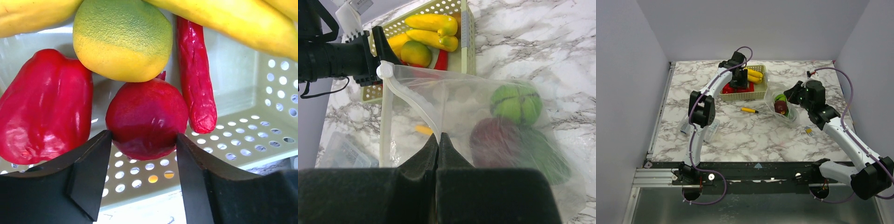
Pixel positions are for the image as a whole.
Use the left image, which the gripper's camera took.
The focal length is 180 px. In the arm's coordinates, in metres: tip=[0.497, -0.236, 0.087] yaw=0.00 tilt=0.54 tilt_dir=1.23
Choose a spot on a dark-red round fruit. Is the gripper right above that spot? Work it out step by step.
Dark-red round fruit: at (147, 114)
Going straight down, the gripper lands at: (142, 137)
Gap right in the image ≈ 0.001 m
Gap up in the image ≈ 0.026 m
Image right, in the arm's axes = (cos(yaw), sin(yaw)) = (cos(0.00), sin(0.00)) = (1.000, 0.000)
Image up, in the arm's axes = (-sin(yaw), cos(yaw)) = (0.000, 1.000)
Move = gap right · image right + gap up · image up = 0.001 · (1.000, 0.000) + 0.026 · (0.000, 1.000) = (0.001, 0.026) m
Goal = tip + move = (0.497, -0.236) + (0.001, 0.026) = (0.498, -0.210) m
Distance to move = √(0.001² + 0.026²) = 0.026 m
Lined up (within 0.02 m)? 0.026 ≥ 0.02, so no
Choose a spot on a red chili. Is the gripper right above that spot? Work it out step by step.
Red chili: at (195, 79)
Going straight down, the gripper lands at: (142, 137)
Gap right in the image ≈ 0.056 m
Gap up in the image ≈ 0.040 m
Image right, in the arm's axes = (cos(yaw), sin(yaw)) = (cos(0.00), sin(0.00)) = (1.000, 0.000)
Image up, in the arm's axes = (-sin(yaw), cos(yaw)) = (0.000, 1.000)
Move = gap right · image right + gap up · image up = 0.056 · (1.000, 0.000) + 0.040 · (0.000, 1.000) = (0.056, 0.040) m
Goal = tip + move = (0.497, -0.236) + (0.056, 0.040) = (0.553, -0.196) m
Distance to move = √(0.056² + 0.040²) = 0.069 m
Lined up (within 0.02 m)? 0.069 ≥ 0.02, so no
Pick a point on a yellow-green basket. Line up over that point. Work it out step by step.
Yellow-green basket: at (242, 136)
Going straight down, the gripper lands at: (142, 137)
Gap right in the image ≈ 0.107 m
Gap up in the image ≈ -0.017 m
Image right, in the arm's axes = (cos(yaw), sin(yaw)) = (cos(0.00), sin(0.00)) = (1.000, 0.000)
Image up, in the arm's axes = (-sin(yaw), cos(yaw)) = (0.000, 1.000)
Move = gap right · image right + gap up · image up = 0.107 · (1.000, 0.000) + (-0.017) · (0.000, 1.000) = (0.107, -0.017) m
Goal = tip + move = (0.497, -0.236) + (0.107, -0.017) = (0.604, -0.253) m
Distance to move = √(0.107² + (-0.017)²) = 0.108 m
Already lined up (within 0.02 m)? 0.108 ≥ 0.02, so no
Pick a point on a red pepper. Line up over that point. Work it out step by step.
Red pepper: at (44, 102)
Going straight down, the gripper lands at: (142, 137)
Gap right in the image ≈ -0.070 m
Gap up in the image ≈ 0.032 m
Image right, in the arm's axes = (cos(yaw), sin(yaw)) = (cos(0.00), sin(0.00)) = (1.000, 0.000)
Image up, in the arm's axes = (-sin(yaw), cos(yaw)) = (0.000, 1.000)
Move = gap right · image right + gap up · image up = -0.070 · (1.000, 0.000) + 0.032 · (0.000, 1.000) = (-0.070, 0.032) m
Goal = tip + move = (0.497, -0.236) + (-0.070, 0.032) = (0.427, -0.204) m
Distance to move = √((-0.070)² + 0.032²) = 0.077 m
Already lined up (within 0.02 m)? 0.077 ≥ 0.02, so no
